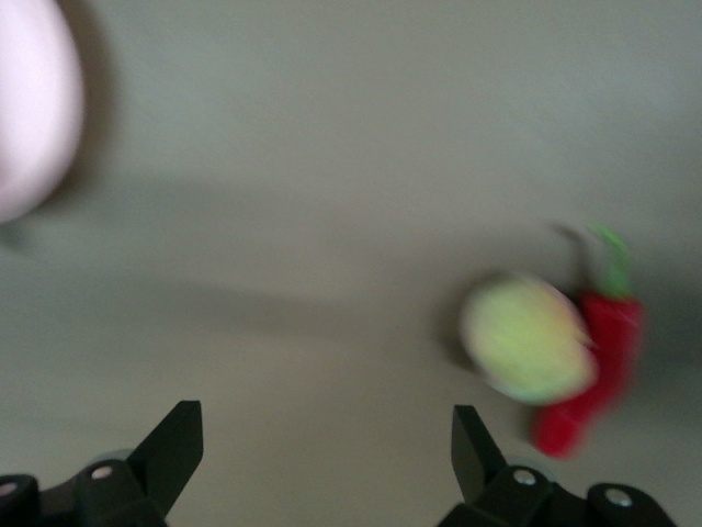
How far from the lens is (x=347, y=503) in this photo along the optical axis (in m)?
0.357

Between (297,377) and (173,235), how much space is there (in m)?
0.143

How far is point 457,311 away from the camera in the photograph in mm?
311

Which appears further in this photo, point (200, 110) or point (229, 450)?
point (229, 450)

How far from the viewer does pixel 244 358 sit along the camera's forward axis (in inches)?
13.10

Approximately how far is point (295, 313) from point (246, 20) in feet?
0.668

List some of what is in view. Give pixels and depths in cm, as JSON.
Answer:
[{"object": "chili", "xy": [612, 368], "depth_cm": 28.1}]

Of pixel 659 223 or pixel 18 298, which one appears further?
pixel 18 298

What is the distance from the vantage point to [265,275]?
0.316m

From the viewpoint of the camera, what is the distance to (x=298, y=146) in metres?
0.293

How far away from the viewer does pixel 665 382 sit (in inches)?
12.25

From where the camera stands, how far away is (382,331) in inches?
12.60

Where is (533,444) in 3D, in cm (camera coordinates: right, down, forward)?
(14.0, 13.7, 33.0)

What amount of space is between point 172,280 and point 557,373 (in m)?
0.273

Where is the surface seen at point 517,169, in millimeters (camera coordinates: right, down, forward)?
(110, -67, 286)

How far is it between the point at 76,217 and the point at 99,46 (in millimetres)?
121

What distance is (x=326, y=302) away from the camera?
31.7 cm

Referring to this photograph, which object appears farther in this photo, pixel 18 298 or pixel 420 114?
pixel 18 298
